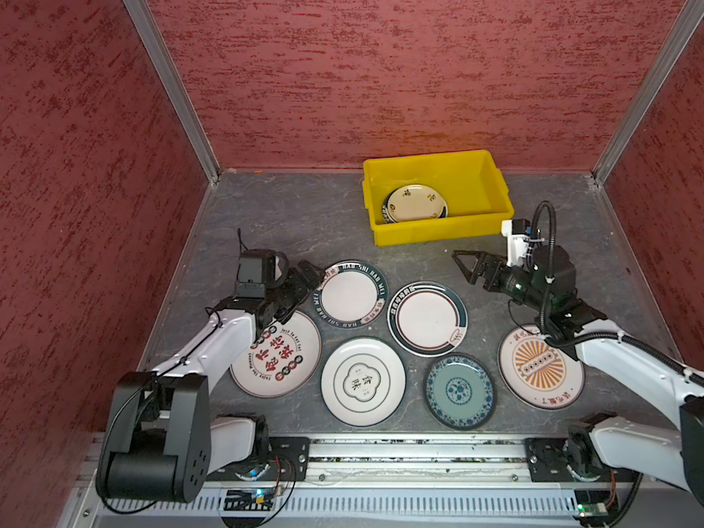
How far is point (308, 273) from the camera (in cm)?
82.5
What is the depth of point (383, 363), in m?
0.869
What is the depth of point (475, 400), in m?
0.821
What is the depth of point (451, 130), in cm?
115.7
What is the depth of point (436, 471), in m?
0.744
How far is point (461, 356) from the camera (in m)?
0.872
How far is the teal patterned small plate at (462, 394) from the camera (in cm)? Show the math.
Edges: (436, 419), (487, 368)
True size ≈ 15.0 cm
Size in the image = √((487 - 436)² + (419 - 368)²) = 72 px
Focal length ≈ 410 px
Depth = focal length × true size / size in the image = 410 × 15.0 / 72 = 85.4 cm
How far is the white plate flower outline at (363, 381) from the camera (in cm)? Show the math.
Edges: (320, 381), (406, 381)
True size ≈ 17.8 cm
Size in the image = 406 - 320 = 86 px
Depth = focal length × true size / size in the image = 410 × 17.8 / 86 = 84.9 cm
